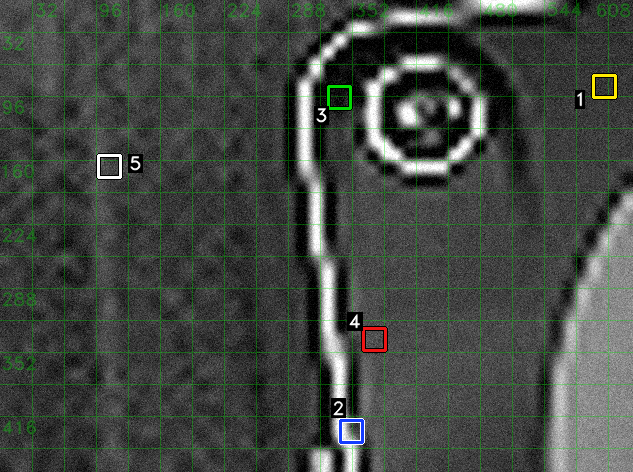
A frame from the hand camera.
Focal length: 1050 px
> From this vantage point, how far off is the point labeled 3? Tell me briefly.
Around 48.2cm.
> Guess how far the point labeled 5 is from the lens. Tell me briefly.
Maybe 75.3cm.
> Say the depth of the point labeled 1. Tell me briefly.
49.7cm from the camera.
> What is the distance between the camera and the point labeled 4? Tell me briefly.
About 46.0cm.
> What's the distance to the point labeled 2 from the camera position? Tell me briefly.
Estimated at 45.3cm.
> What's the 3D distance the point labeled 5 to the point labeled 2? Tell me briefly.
Estimated: 36.4cm.
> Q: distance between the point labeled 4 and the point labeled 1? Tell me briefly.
Around 16.9cm, point to point.
